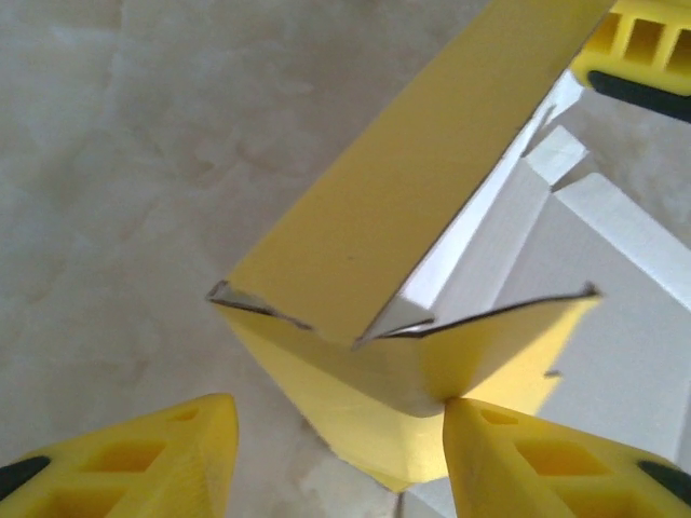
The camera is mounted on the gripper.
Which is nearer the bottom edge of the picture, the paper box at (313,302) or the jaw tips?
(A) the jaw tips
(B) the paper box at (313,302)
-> (A) the jaw tips
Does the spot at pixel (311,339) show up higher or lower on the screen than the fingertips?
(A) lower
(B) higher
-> (B) higher
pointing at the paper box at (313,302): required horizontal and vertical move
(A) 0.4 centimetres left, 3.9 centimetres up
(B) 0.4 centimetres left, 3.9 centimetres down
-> (A) 0.4 centimetres left, 3.9 centimetres up
